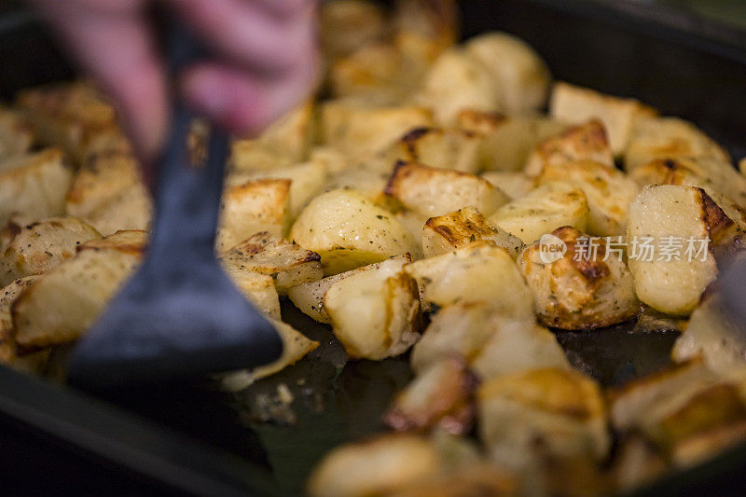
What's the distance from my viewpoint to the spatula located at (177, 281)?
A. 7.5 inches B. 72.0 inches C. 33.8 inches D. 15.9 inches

D

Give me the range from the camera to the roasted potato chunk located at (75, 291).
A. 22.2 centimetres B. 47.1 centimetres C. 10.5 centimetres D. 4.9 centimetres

B

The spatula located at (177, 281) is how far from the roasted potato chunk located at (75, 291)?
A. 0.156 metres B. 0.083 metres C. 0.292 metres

B

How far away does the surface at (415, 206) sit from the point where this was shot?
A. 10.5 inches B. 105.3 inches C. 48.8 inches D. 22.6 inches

D

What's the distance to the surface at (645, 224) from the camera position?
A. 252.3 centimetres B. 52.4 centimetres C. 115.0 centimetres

B

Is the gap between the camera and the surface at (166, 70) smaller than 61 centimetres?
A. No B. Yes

B

